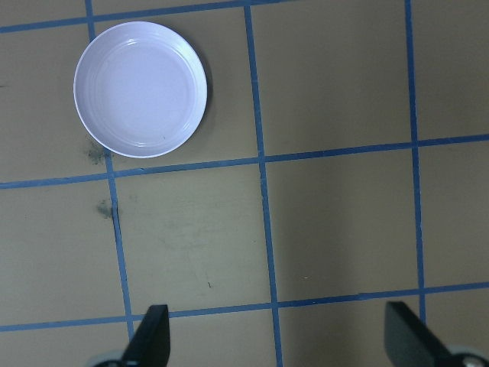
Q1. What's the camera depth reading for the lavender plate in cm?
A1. 54.5

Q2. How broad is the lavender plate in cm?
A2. 19.8

